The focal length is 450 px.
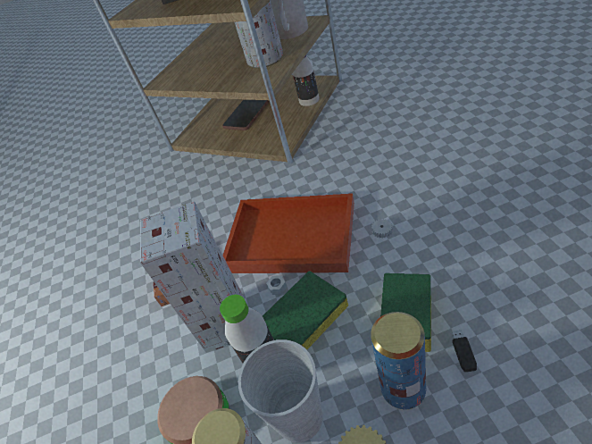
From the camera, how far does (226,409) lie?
17.32 inches

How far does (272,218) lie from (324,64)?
1.774 feet

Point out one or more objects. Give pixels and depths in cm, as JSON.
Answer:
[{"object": "nut", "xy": [274, 281], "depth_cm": 69.7}, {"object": "sponge", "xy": [305, 311], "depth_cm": 62.3}, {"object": "can", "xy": [400, 359], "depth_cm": 44.1}, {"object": "cup", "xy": [283, 388], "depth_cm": 55.3}]

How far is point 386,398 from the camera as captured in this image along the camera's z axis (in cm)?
53.4

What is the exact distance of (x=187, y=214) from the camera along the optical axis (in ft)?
1.75

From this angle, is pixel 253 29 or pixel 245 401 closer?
pixel 245 401

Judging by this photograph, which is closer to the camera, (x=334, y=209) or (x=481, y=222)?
(x=481, y=222)

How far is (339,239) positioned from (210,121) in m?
0.50

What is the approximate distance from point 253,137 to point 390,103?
0.995 feet

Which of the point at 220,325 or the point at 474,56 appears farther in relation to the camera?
the point at 474,56

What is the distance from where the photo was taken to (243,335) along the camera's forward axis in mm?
513

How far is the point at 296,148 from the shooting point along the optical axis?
919 millimetres

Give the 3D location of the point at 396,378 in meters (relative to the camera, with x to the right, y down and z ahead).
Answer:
(0.105, 0.163, 0.472)

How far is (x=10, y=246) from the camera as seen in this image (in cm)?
91.5

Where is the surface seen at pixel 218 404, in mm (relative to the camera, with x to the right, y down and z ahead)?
(-95, 222, 549)

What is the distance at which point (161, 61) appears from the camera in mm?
1400

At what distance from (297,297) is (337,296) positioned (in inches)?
2.21

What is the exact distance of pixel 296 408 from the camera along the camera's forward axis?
17.49 inches
